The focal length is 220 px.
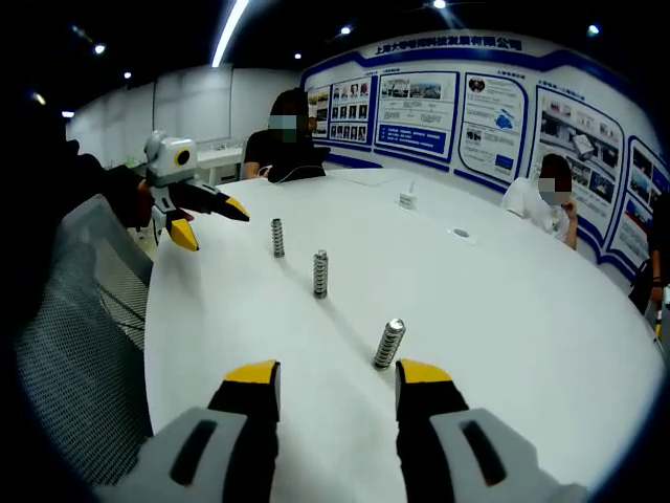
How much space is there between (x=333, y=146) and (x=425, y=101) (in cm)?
197.7

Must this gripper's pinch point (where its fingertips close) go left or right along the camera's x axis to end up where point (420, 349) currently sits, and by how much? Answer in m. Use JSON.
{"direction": "right", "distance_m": 0.077}

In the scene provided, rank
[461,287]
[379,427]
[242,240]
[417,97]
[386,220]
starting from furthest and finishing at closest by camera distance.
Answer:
[417,97] > [386,220] > [242,240] > [461,287] > [379,427]

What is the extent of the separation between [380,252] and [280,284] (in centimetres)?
16.9

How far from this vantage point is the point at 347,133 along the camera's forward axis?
3.127 m

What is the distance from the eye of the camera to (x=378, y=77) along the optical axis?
2207 mm

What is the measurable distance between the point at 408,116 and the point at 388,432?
2.816 m

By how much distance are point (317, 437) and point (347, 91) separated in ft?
12.607

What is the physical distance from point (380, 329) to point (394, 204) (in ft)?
1.424

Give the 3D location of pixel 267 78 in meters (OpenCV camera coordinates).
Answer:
(-1.514, -3.839, 3.324)

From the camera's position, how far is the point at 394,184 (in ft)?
2.584

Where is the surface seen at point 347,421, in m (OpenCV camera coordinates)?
(0.006, 0.123, 0.134)

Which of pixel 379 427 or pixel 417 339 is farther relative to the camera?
pixel 417 339

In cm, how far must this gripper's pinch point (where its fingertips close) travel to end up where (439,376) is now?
6.2

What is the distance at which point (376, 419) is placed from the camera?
0.446 feet

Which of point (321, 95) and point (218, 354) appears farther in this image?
point (321, 95)

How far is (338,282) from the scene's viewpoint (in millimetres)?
281

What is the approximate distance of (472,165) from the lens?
5.742 ft

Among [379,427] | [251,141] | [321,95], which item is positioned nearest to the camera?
[379,427]

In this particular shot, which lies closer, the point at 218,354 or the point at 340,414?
the point at 340,414

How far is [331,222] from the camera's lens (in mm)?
441

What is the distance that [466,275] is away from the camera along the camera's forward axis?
311 millimetres

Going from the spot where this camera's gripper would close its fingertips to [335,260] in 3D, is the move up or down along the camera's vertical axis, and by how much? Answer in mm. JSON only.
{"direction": "up", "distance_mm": 60}

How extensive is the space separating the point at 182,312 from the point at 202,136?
4.649m

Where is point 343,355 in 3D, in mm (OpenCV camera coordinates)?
(5, 88, 188)

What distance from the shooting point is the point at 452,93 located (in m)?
1.563

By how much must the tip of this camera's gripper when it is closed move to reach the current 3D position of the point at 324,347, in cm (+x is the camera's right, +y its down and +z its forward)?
(-1.8, 2.1, 7.0)
